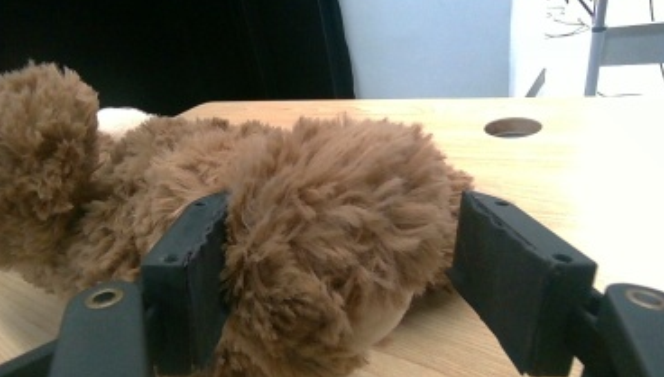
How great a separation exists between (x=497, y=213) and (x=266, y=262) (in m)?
0.053

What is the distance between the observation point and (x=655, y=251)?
217 mm

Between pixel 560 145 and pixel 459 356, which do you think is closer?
pixel 459 356

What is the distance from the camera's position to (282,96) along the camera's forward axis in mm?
1870

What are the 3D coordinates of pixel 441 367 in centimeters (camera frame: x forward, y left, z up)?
(17.9, -5.0, -8.1)

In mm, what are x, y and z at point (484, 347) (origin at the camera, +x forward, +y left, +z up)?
(184, -71, -74)

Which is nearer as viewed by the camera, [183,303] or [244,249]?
[183,303]

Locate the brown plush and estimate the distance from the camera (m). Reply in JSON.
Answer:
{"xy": [320, 242], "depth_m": 0.092}

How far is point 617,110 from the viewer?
0.379 metres

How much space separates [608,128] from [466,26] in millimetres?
1487

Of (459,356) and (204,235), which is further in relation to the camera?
(459,356)

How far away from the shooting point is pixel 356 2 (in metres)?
1.782

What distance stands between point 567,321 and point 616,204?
231 mm

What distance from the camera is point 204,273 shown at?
0.252ft

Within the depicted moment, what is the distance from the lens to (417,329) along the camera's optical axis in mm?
200

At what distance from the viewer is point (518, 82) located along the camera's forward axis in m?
1.826

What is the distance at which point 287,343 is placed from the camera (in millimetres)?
93

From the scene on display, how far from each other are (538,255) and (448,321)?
14.0cm
